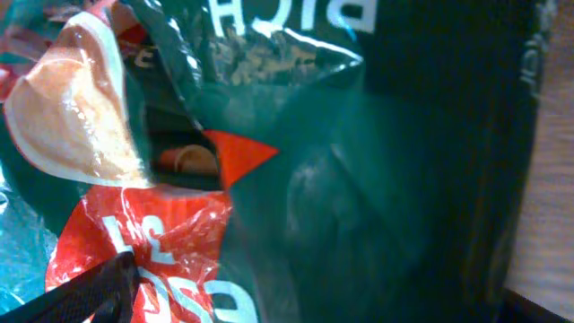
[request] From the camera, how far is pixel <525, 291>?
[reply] About 0.095m
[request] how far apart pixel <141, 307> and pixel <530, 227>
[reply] About 0.130m
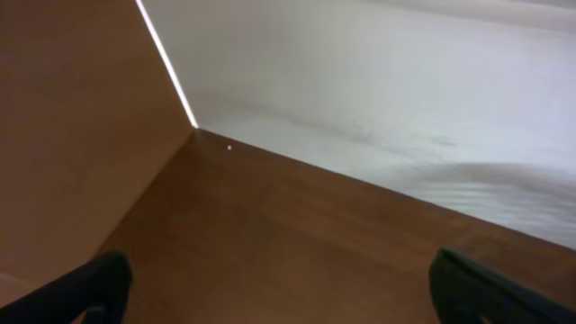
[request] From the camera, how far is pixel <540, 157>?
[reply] About 0.406m
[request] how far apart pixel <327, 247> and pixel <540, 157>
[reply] About 0.353m
